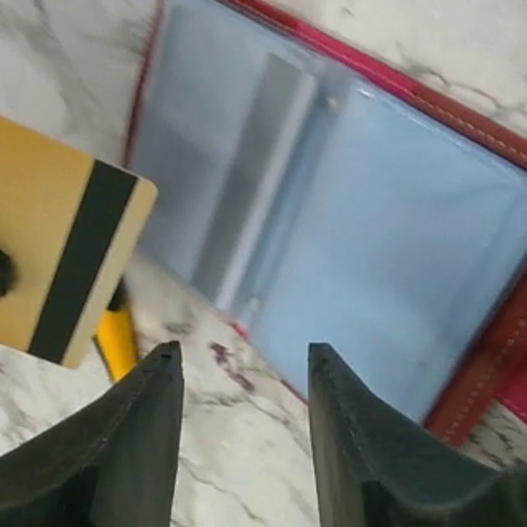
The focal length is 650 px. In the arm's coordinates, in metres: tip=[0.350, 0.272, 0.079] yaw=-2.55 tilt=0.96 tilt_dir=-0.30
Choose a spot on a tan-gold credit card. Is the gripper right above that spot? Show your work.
Tan-gold credit card: pixel (60, 209)
Spot straight below the gripper: (358, 316)
Error right in the image ~ -0.066 m
Error up in the image ~ 0.031 m
Image right, in the arm's axes = (cos(yaw), sin(yaw)) = (cos(-2.55), sin(-2.55)) = (-0.830, -0.558)
Image up, in the arm's axes = (-sin(yaw), cos(yaw)) = (0.558, -0.830)
Move = error right * image right + error up * image up = -0.066 * (-0.830, -0.558) + 0.031 * (0.558, -0.830) = (0.072, 0.011) m
Goal = tip + move = (0.350, 0.272) + (0.072, 0.011) = (0.422, 0.283) m
Length of the move = sqrt(0.072**2 + 0.011**2) = 0.073 m
Lined up (within 0.02 m)? 0.073 >= 0.02, so no
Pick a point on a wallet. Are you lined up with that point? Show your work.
Wallet: pixel (341, 208)
Spot straight below the gripper: (358, 316)
Error right in the image ~ -0.006 m
Error up in the image ~ 0.031 m
Image right, in the arm's axes = (cos(yaw), sin(yaw)) = (cos(-2.55), sin(-2.55)) = (-0.830, -0.558)
Image up, in the arm's axes = (-sin(yaw), cos(yaw)) = (0.558, -0.830)
Move = error right * image right + error up * image up = -0.006 * (-0.830, -0.558) + 0.031 * (0.558, -0.830) = (0.022, -0.022) m
Goal = tip + move = (0.350, 0.272) + (0.022, -0.022) = (0.372, 0.250) m
Length of the move = sqrt(0.022**2 + (-0.022)**2) = 0.031 m
Lined up (within 0.02 m)? 0.031 >= 0.02, so no
